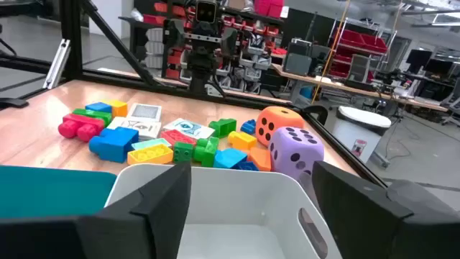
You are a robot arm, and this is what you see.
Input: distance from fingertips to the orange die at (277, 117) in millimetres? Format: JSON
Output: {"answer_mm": 394}
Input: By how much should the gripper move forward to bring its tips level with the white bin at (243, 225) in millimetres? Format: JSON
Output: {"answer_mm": 141}
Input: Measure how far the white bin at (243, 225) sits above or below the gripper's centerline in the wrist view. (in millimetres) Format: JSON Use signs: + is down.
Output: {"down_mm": 163}
